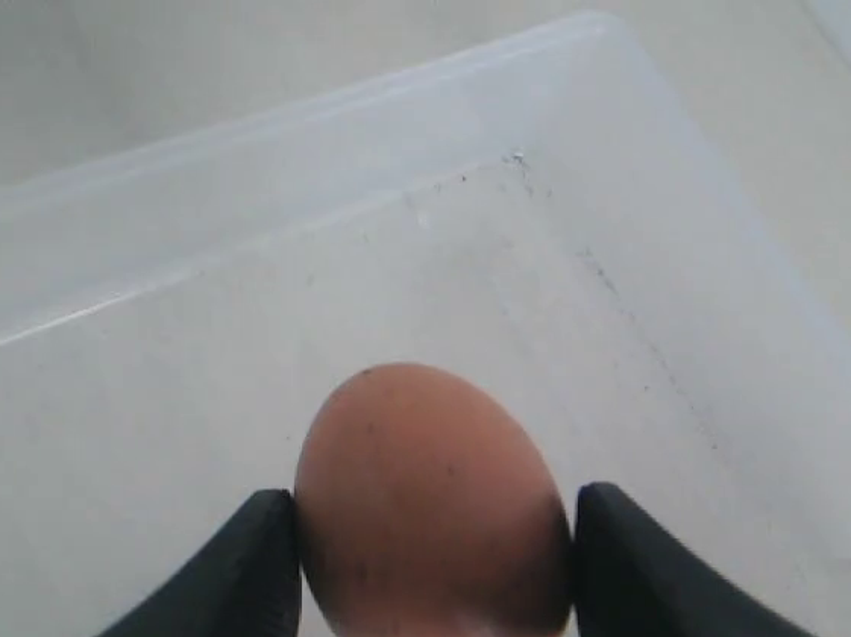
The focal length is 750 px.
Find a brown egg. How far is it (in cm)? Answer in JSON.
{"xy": [431, 514], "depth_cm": 10.2}
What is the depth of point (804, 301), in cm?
27.7
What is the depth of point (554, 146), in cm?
26.4
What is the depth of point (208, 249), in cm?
21.8
